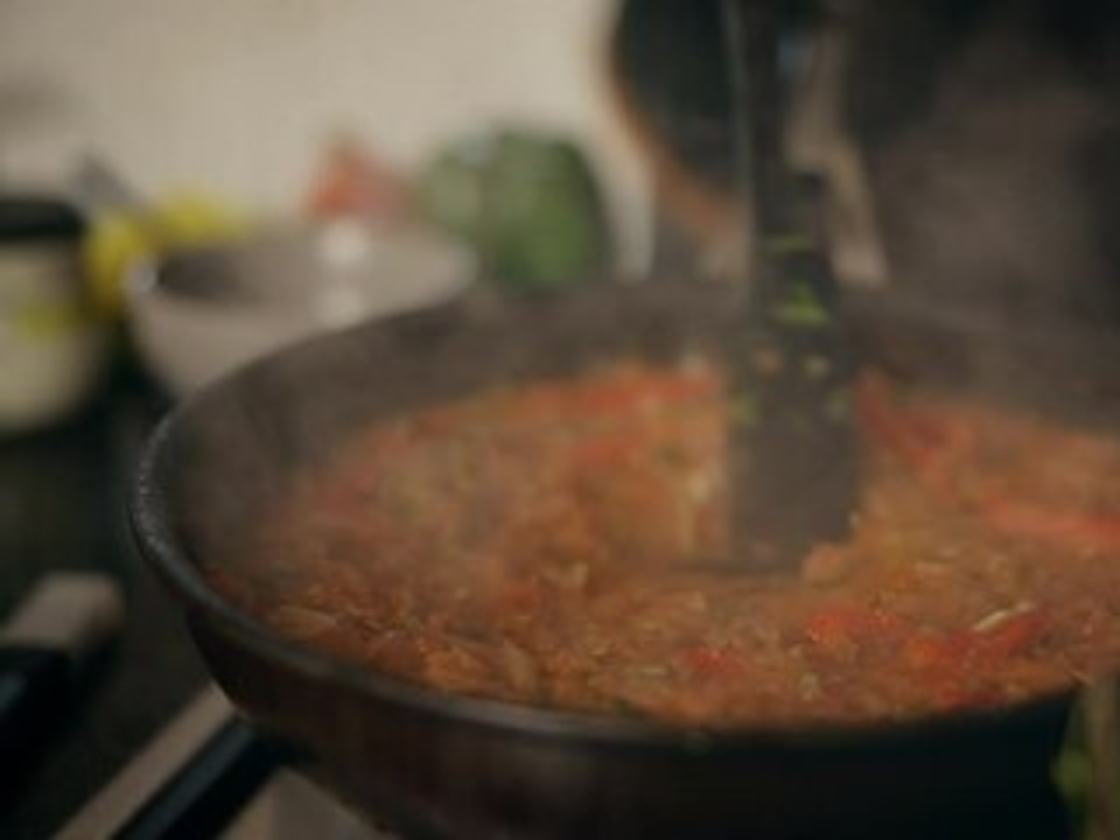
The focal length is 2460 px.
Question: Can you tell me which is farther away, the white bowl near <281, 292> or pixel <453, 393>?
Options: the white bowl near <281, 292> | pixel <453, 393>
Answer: the white bowl near <281, 292>

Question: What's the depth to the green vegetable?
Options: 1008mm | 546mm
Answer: 1008mm

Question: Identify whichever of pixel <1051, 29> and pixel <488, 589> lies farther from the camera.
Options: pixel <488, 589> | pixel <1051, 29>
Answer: pixel <1051, 29>

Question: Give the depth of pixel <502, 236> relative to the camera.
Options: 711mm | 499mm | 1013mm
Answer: 1013mm

